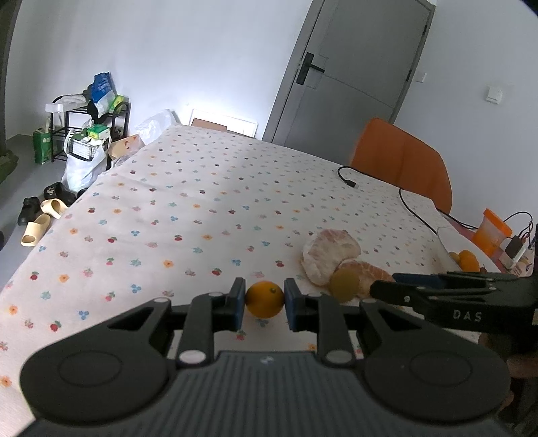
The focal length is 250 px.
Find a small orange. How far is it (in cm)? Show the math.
Location: (264, 299)
Opposite edges: (264, 280), (264, 318)
Apparent size = 318 - 280 = 38 px
Physical size ≈ 2.2 cm
Distance from the camera = focal length × physical size / apparent size = 250 × 2.2 / 38 = 14.5 cm
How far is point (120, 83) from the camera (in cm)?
135.1
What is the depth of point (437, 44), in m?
1.099
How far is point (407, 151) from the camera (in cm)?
78.0
